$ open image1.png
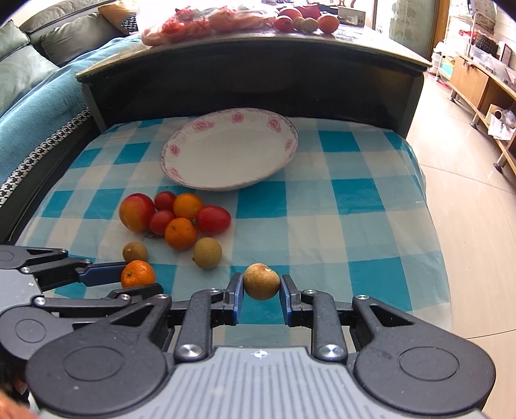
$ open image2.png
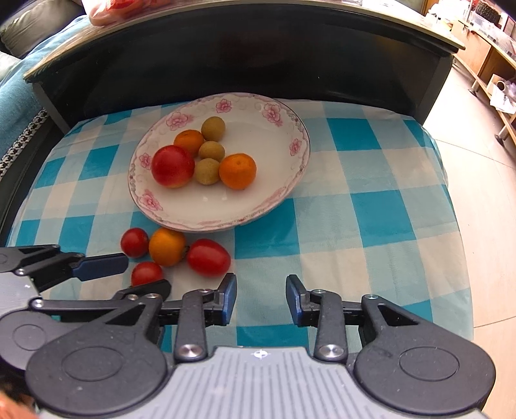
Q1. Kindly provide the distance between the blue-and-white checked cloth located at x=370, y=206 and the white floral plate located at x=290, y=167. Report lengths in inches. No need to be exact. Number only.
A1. 3

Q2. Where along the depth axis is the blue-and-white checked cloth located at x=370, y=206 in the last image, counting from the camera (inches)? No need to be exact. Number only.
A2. 8

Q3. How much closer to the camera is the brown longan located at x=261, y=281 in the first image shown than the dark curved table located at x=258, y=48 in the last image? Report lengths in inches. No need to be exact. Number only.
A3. 4

